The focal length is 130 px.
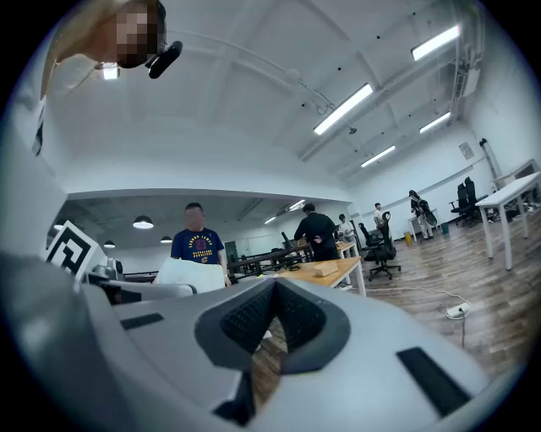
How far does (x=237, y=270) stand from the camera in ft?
23.026

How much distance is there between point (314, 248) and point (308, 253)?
635mm

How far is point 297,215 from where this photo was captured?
281.90 inches

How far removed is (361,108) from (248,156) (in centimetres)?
283.7

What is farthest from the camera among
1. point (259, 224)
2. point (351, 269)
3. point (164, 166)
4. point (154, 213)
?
point (259, 224)

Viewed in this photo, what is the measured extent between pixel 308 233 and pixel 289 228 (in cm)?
504.9

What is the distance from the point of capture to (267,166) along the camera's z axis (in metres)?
2.715

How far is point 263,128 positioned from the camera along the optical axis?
2591 millimetres

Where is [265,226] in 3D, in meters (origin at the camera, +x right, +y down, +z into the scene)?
(-0.414, 0.609, 6.981)

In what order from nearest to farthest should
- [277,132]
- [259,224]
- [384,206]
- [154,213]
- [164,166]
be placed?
[164,166]
[277,132]
[384,206]
[154,213]
[259,224]

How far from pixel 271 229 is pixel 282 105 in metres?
5.750

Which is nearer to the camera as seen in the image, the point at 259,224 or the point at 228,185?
the point at 228,185

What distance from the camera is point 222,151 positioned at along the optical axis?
2212 mm

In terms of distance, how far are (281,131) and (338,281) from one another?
10.376ft

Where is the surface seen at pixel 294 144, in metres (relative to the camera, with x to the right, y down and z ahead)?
(0.574, -1.927, 3.194)

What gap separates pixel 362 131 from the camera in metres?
2.720

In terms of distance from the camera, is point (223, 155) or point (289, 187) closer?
point (223, 155)

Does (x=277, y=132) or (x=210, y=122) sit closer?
(x=210, y=122)

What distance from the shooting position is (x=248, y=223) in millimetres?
6752

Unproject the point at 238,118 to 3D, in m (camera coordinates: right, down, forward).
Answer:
(-0.722, -2.029, 2.252)

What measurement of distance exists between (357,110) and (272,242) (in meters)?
6.361

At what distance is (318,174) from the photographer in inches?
153.48

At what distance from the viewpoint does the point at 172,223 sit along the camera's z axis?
210.33 inches
